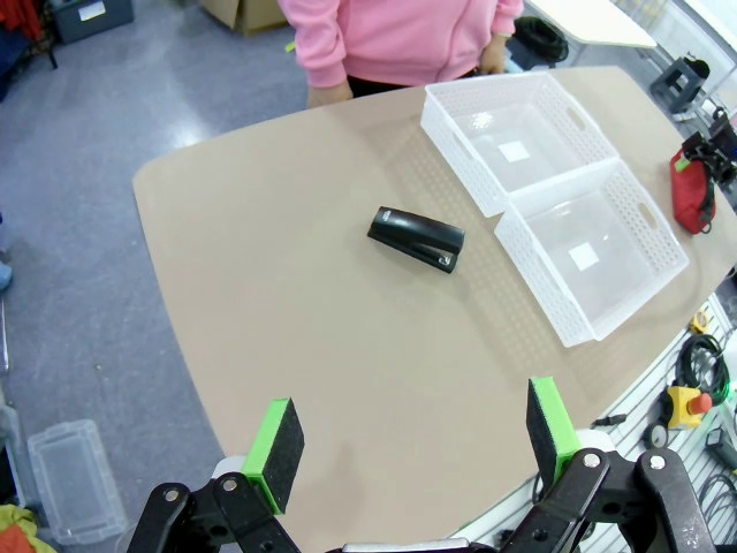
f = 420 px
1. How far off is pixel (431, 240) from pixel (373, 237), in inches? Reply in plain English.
That's roughly 3.1 inches.
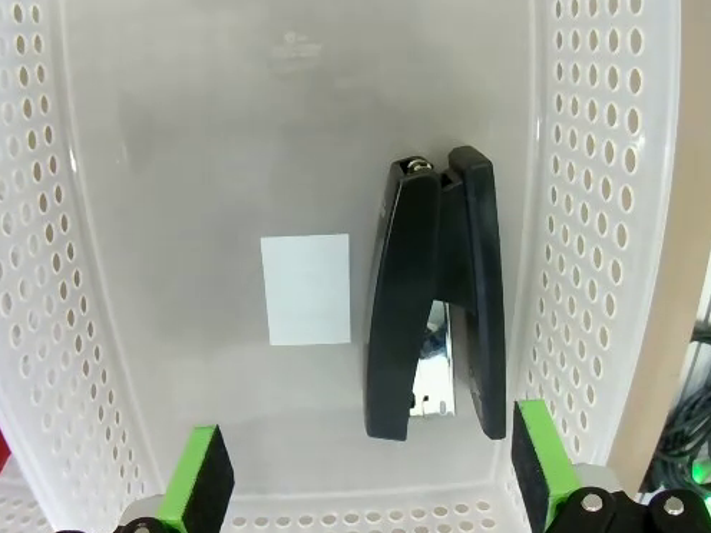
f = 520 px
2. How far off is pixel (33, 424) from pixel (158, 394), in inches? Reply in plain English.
That's roughly 3.0 inches.
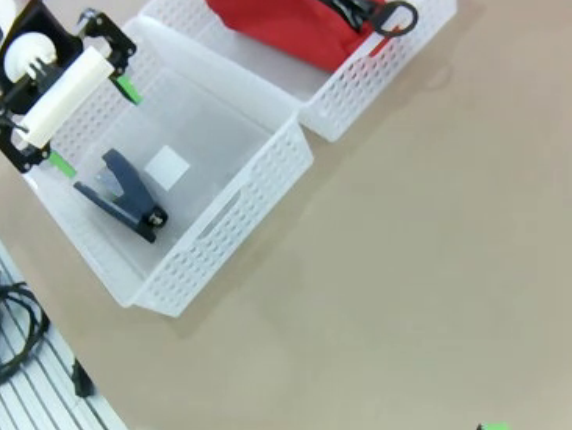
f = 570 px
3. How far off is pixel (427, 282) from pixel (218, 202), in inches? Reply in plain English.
That's roughly 6.9 inches.
